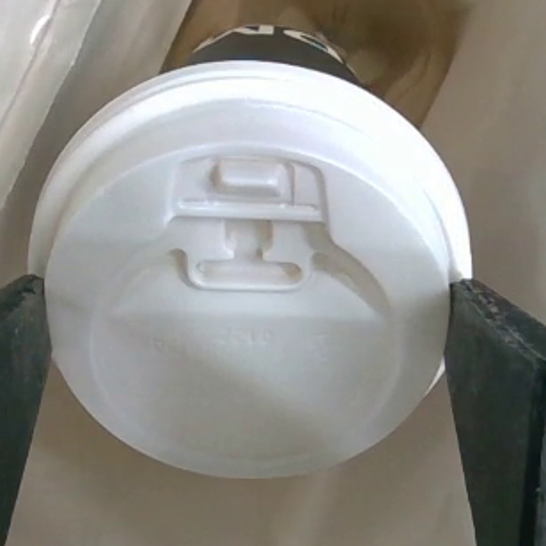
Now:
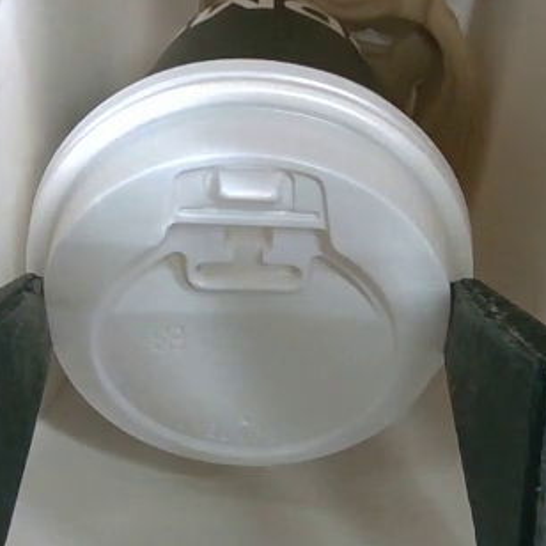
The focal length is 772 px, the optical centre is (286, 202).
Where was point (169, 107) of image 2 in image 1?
moved
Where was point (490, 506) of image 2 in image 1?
on the gripper
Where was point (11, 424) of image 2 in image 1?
on the gripper
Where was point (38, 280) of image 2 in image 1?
on the gripper
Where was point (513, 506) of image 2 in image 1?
on the gripper
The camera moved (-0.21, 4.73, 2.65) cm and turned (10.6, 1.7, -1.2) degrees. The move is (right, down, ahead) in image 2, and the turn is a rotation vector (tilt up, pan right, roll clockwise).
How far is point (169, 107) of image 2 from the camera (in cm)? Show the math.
Match in image 1: it moved, so can't triangulate
Estimated depth ≈ 13.3 cm
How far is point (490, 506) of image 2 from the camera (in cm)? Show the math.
Match in image 1: it moves with the camera, so can't triangulate
Estimated depth ≈ 11.6 cm
